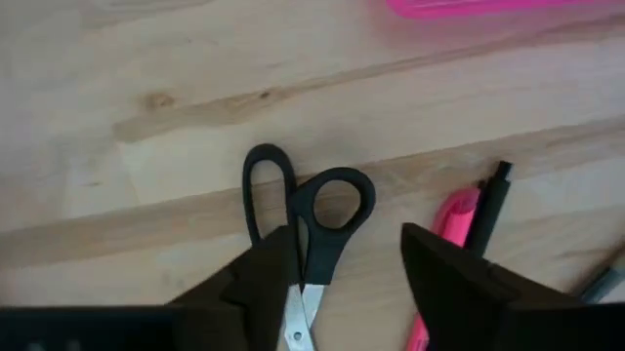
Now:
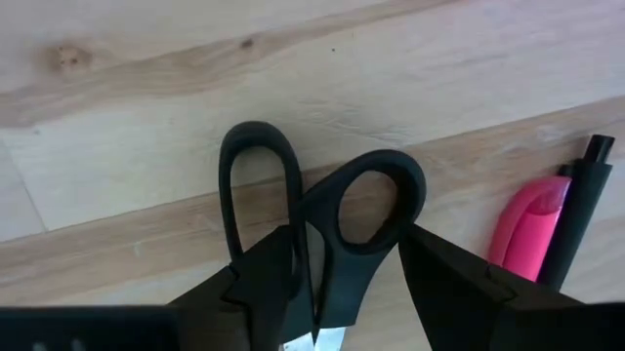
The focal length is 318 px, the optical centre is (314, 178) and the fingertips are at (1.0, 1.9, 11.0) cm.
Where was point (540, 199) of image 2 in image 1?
[458, 204]
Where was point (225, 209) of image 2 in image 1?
[245, 201]
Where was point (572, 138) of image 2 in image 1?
[487, 162]
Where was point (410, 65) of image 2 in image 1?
[372, 109]
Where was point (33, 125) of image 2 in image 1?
[137, 140]
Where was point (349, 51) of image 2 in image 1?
[331, 100]
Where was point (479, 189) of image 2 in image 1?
[419, 194]
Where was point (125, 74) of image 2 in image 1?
[192, 111]
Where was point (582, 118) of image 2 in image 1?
[494, 148]
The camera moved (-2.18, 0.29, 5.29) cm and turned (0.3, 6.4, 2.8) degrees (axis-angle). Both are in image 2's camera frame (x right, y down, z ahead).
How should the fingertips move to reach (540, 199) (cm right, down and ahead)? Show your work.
Same point in image 1: (458, 204)
Lens distortion: small
Corrected for the turn = (458, 204) rotated by (-0.3, -6.4, -2.8) degrees = (418, 199)
Parallax in x = 418 - 540 = -122 px
Pixels from centre = 418 - 314 = 104 px
Depth = (focal length * move right - pixels from centre * move ahead) / parallax = (318 * (-2.18) - 104 * 5.29) / (-122) = (-693.24 - 550.16) / (-122) = -1243.4 / (-122) = 10.2 cm
Right of the camera = (x - centre x) * depth / focal length = (540 - 314) * 10.2 / 318 = 7.2 cm
Down from the camera = (y - centre y) * depth / focal length = (199 - 178) * 10.2 / 318 = 0.7 cm
Offset = (right, down, depth) - fingertips = (7.2, 0.7, 10.2) - (1.0, 1.9, 11.0) = (6.2, -1.2, -0.8) cm
Between the fingers? no
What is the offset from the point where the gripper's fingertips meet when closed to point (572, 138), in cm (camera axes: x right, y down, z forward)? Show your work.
Same point in image 1: (487, 162)
Lens distortion: small
Corrected for the turn = (487, 162) rotated by (-0.3, -6.4, -2.8) degrees = (443, 157)
Parallax in x = 443 - 572 = -129 px
Pixels from centre = 443 - 314 = 129 px
Depth = (focal length * move right - pixels from centre * move ahead) / parallax = (318 * (-2.18) - 129 * 5.29) / (-129) = (-693.24 - 682.41) / (-129) = -1375.65 / (-129) = 10.7 cm
Right of the camera = (x - centre x) * depth / focal length = (572 - 314) * 10.7 / 318 = 8.7 cm
Down from the camera = (y - centre y) * depth / focal length = (138 - 178) * 10.7 / 318 = -1.3 cm
Offset = (right, down, depth) - fingertips = (8.7, -1.3, 10.7) - (1.0, 1.9, 11.0) = (7.7, -3.2, -0.3) cm
Between the fingers? no
